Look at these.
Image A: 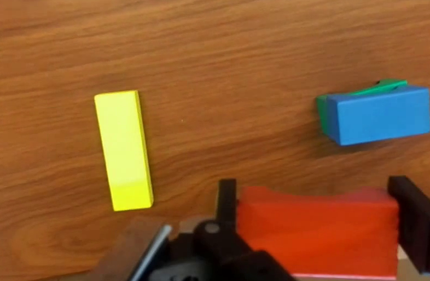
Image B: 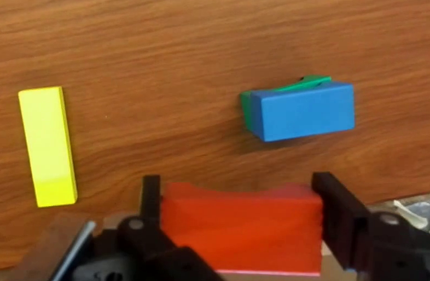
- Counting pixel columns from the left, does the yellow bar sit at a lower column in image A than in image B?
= no
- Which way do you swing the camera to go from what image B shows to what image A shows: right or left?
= left
